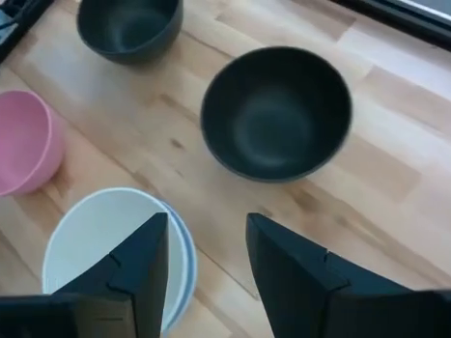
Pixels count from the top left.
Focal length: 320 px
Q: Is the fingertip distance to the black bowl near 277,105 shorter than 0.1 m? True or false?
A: false
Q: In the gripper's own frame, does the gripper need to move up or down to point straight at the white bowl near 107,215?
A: Move down.
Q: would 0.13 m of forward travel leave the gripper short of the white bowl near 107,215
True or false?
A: true
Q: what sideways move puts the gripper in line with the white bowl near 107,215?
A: I'd say 0.091 m left.
